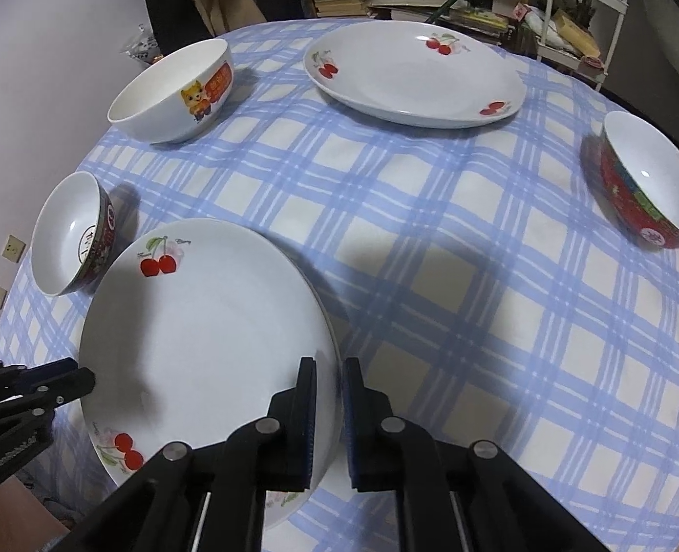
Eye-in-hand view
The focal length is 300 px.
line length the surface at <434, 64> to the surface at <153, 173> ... 29 cm
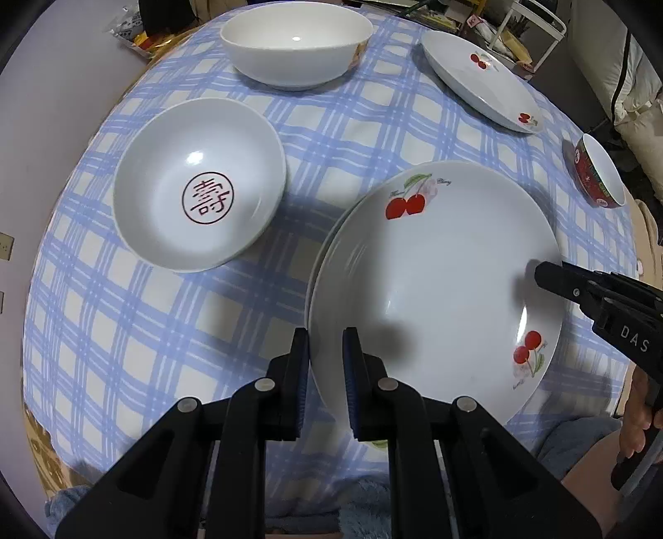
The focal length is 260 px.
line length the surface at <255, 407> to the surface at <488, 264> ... 16 cm
